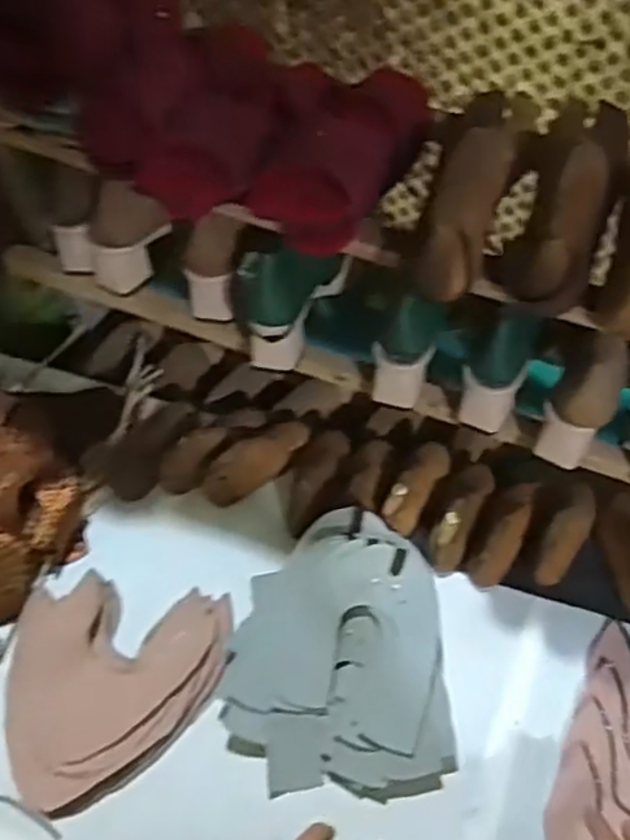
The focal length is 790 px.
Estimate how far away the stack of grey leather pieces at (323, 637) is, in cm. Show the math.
Opposite edges: (358, 508), (358, 796)
Physical span ≈ 26.5 cm
Span in the image = 796 - 508 = 288 px
Depth = focal length · physical span / span in the image = 790 · 26.5 / 288 = 72.7 cm
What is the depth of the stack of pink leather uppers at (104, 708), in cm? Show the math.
Opposite edges: (93, 570), (93, 804)
Physical span ≈ 22.0 cm
Span in the image = 804 - 570 = 234 px
Depth = focal length · physical span / span in the image = 790 · 22.0 / 234 = 74.3 cm
